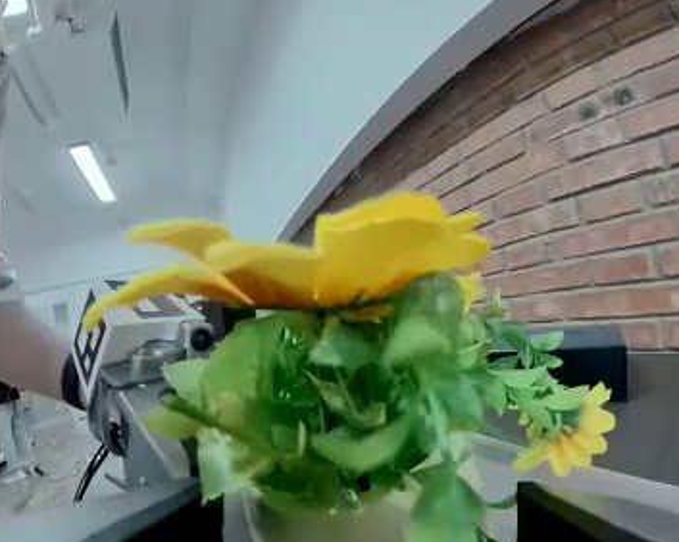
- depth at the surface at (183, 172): 338cm
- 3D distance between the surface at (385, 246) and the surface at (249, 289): 4cm
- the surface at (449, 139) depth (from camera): 71cm
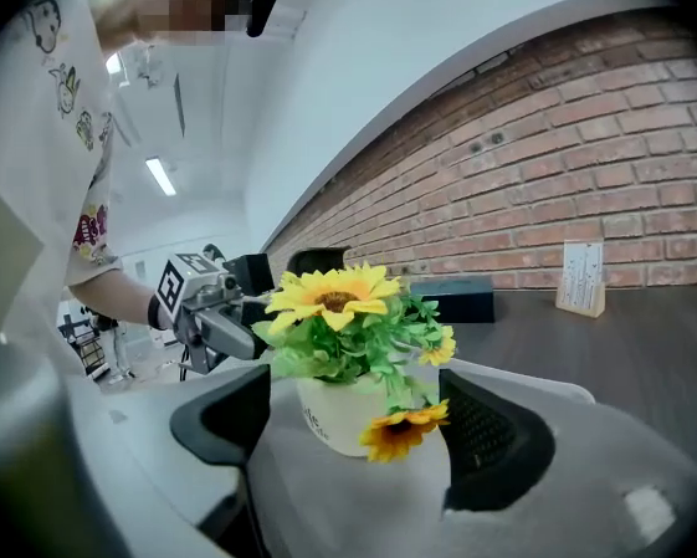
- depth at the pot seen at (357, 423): 12cm
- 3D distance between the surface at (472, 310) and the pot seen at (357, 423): 33cm
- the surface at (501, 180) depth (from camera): 40cm
